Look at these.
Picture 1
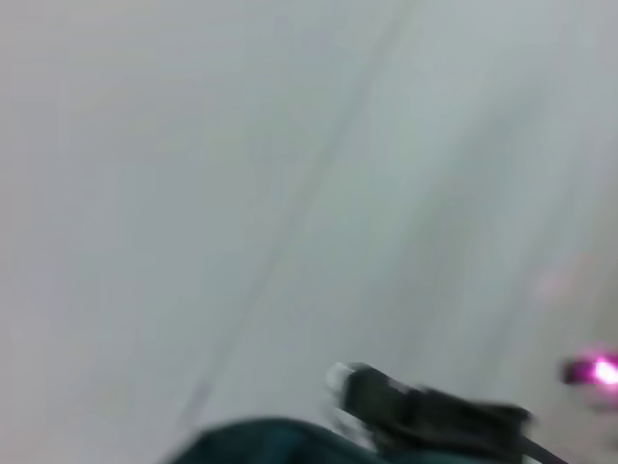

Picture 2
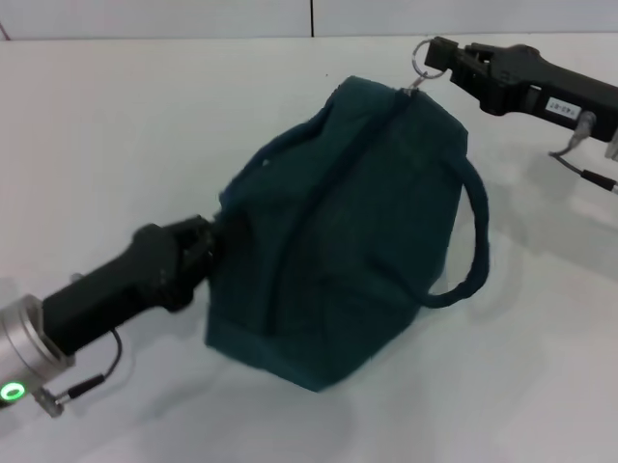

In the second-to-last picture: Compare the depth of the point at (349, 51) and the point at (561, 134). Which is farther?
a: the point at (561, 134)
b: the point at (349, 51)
a
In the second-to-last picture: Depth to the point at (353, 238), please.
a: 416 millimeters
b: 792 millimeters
b
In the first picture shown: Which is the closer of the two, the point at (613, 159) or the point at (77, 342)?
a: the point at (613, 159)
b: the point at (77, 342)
b
